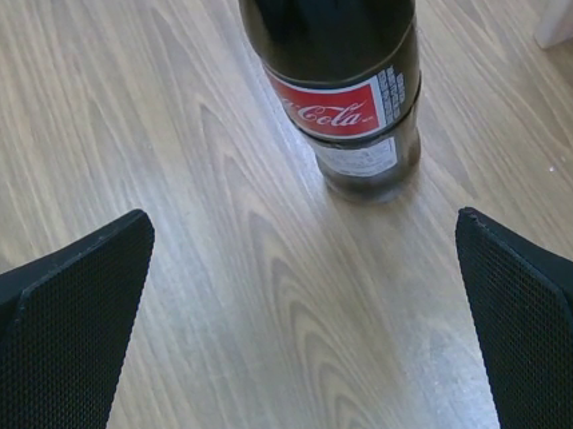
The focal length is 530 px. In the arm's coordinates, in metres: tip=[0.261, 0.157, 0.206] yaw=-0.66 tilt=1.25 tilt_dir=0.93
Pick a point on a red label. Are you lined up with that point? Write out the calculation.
Red label: pixel (349, 112)
Where the gripper would land if lowered vertically: (337, 297)
Offset right in the picture ~ 0.015 m
Offset up in the picture ~ 0.051 m
Picture right, in the arm's axes = (cos(yaw), sin(yaw)) = (cos(-0.66), sin(-0.66)) = (0.790, -0.613)
Picture up, in the arm's axes = (-sin(yaw), cos(yaw)) = (0.613, 0.790)
Move = offset right * picture right + offset up * picture up = 0.015 * (0.790, -0.613) + 0.051 * (0.613, 0.790) = (0.043, 0.031) m
Goal = tip + move = (0.261, 0.157) + (0.043, 0.031) = (0.304, 0.188) m
Distance to move = sqrt(0.043**2 + 0.031**2) = 0.053 m
Lined up (within 0.02 m)? 0.053 >= 0.02, so no
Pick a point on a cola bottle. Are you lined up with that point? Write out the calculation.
Cola bottle: pixel (327, 16)
Where the gripper would land if lowered vertically: (337, 297)
Offset right in the picture ~ 0.010 m
Offset up in the picture ~ 0.059 m
Picture right, in the arm's axes = (cos(yaw), sin(yaw)) = (cos(-0.66), sin(-0.66)) = (0.790, -0.613)
Picture up, in the arm's axes = (-sin(yaw), cos(yaw)) = (0.613, 0.790)
Move = offset right * picture right + offset up * picture up = 0.010 * (0.790, -0.613) + 0.059 * (0.613, 0.790) = (0.044, 0.040) m
Goal = tip + move = (0.261, 0.157) + (0.044, 0.040) = (0.305, 0.197) m
Distance to move = sqrt(0.044**2 + 0.040**2) = 0.059 m
Lined up (within 0.02 m)? 0.059 >= 0.02, so no
